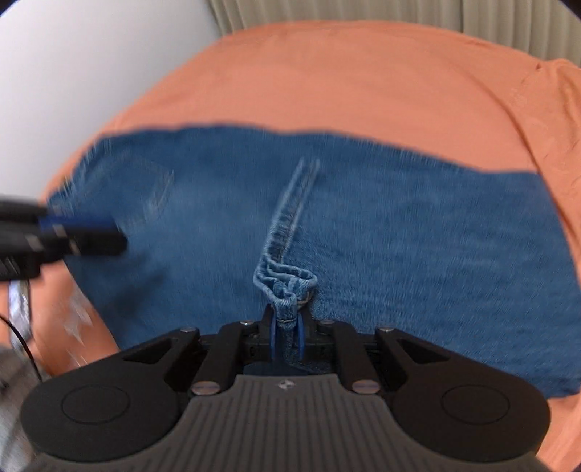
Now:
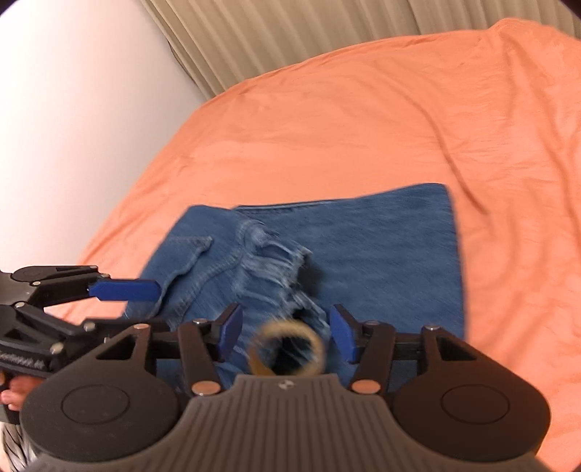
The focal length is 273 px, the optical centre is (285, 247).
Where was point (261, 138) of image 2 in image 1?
[326, 75]
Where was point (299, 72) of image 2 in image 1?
[354, 29]
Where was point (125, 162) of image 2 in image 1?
[123, 80]
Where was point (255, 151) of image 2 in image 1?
[322, 85]
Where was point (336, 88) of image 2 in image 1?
[407, 55]
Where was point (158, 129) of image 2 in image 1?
[165, 54]
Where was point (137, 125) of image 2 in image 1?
[144, 45]
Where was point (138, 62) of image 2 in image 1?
out of view
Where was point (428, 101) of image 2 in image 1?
[504, 101]
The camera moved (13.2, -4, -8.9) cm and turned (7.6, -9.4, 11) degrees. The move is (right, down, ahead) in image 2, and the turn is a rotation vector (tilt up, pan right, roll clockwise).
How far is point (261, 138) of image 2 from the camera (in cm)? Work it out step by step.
In image 1: (326, 75)
Lens distortion: too large to triangulate
Estimated depth ≈ 50.5 cm
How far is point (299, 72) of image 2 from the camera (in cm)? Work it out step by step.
In image 1: (354, 29)
Lens distortion: too large to triangulate
Estimated depth ≈ 68.4 cm
